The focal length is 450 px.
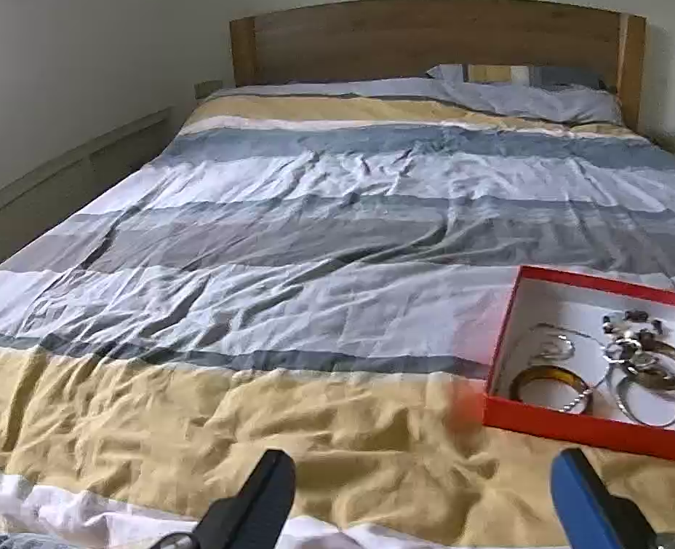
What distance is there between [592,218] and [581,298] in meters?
0.276

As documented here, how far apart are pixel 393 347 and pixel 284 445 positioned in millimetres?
154

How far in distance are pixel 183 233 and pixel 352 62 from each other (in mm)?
1406

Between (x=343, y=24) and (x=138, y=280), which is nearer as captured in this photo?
(x=138, y=280)

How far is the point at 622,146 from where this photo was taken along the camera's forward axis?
1095mm

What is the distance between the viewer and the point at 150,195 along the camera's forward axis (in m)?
0.993

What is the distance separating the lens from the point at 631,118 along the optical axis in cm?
155.6

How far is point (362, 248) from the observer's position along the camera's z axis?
24.20 inches

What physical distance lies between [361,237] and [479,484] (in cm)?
42.8

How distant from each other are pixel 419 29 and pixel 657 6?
1.093m

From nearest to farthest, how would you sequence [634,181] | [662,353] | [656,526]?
1. [656,526]
2. [662,353]
3. [634,181]

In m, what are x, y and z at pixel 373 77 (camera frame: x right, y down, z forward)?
(0.124, -0.868, 1.831)

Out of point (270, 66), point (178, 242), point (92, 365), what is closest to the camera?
point (92, 365)

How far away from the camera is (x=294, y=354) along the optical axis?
437 millimetres

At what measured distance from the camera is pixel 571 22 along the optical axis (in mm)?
1490

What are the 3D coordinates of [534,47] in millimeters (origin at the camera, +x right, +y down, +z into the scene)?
(769, -994, 1588)

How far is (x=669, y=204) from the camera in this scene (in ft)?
2.271

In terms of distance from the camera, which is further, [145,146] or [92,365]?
[145,146]

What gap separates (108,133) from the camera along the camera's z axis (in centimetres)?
179.0

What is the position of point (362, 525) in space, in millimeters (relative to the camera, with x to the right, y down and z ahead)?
(11, 162, 259)

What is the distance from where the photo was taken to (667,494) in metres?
0.231

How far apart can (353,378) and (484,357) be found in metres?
0.126

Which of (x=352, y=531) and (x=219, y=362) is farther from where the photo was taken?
(x=219, y=362)
